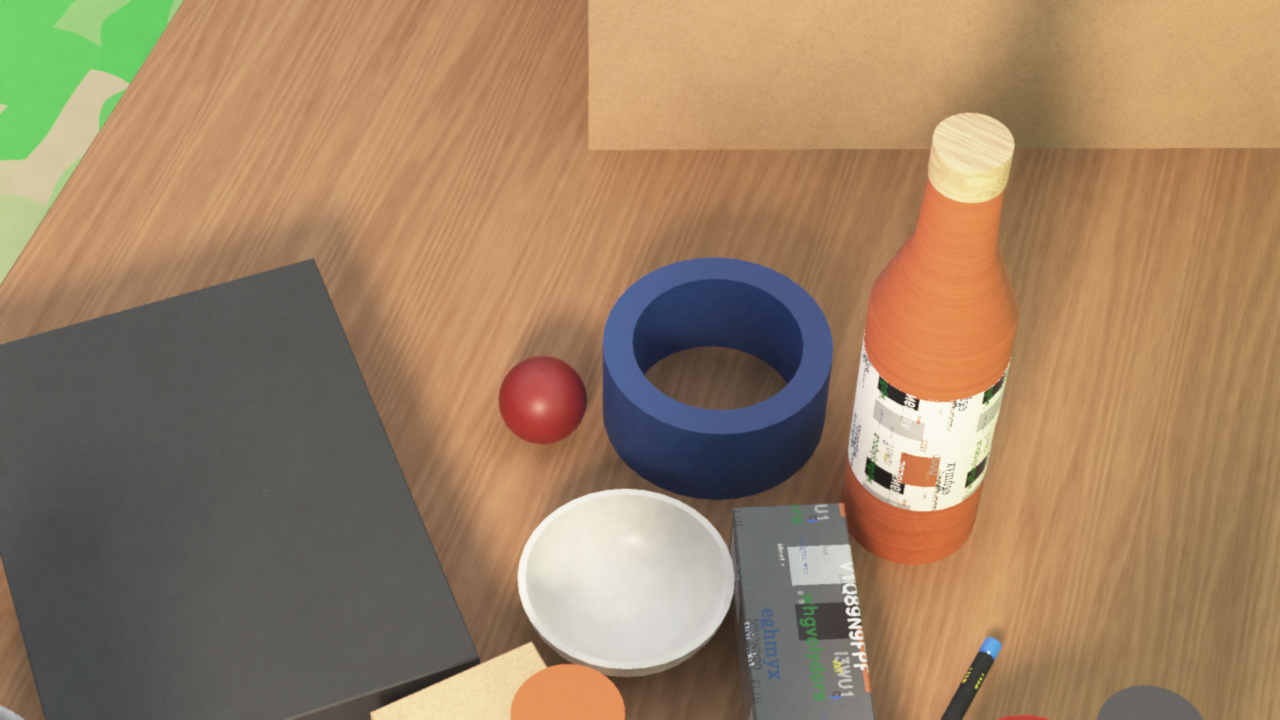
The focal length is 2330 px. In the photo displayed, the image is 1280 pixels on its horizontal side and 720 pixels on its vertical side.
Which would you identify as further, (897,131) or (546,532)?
(897,131)

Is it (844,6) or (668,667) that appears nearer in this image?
(668,667)

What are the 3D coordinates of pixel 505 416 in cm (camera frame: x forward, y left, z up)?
(104.0, 6.0, -2.5)

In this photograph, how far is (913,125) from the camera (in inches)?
46.00

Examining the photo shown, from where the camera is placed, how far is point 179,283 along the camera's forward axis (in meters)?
1.12

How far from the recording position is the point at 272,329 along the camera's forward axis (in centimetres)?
103.9

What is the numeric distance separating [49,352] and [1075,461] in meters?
0.46

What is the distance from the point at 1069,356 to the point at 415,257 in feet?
1.04

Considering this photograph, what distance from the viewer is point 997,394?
947 mm

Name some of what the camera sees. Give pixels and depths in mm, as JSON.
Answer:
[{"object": "bowl", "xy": [626, 581], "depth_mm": 1006}, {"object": "ball", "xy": [542, 400], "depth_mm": 1029}]

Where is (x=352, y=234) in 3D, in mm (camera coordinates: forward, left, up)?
(1138, 140, 61)

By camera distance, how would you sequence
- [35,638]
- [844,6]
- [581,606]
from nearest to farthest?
[35,638] < [581,606] < [844,6]

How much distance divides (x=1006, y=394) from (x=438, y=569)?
0.949 feet

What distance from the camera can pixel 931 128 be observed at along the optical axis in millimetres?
1170

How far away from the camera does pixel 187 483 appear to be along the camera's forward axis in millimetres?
985

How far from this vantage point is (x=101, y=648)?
932 mm

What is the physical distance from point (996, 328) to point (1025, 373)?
18.3 cm

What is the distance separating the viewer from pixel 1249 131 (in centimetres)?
117.6
